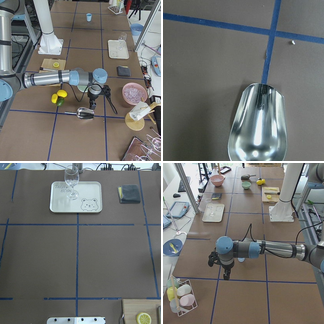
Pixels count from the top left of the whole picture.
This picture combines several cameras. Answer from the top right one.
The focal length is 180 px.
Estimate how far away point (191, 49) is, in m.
0.305
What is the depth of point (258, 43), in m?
0.308
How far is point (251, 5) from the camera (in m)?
0.299
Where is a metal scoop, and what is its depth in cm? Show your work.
Pixel: (258, 132)
Endpoints: (231, 126), (286, 126)
Apparent span = 286 − 231 = 55 px
Actual span ≈ 9.4 cm
Depth = focal length × actual span / apparent span = 180 × 9.4 / 55 = 30.8 cm
